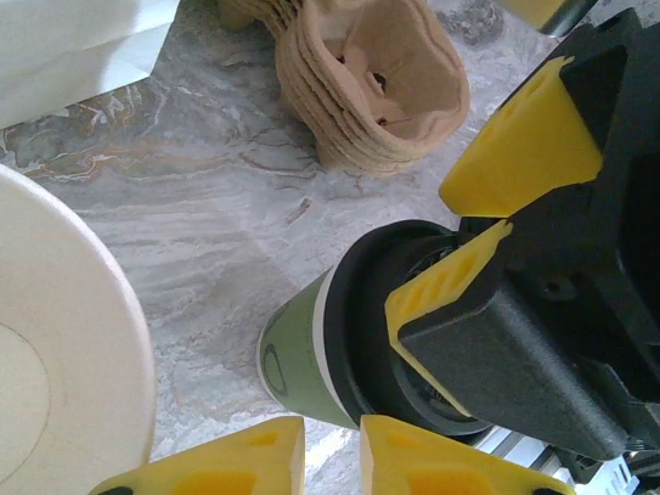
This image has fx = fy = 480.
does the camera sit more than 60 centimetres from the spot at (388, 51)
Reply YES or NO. NO.
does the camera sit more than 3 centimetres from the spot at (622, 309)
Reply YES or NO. YES.
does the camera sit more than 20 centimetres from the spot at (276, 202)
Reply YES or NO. YES.
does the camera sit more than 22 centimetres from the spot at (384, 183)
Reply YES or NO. YES.
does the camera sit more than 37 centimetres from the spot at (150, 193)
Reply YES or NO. NO.
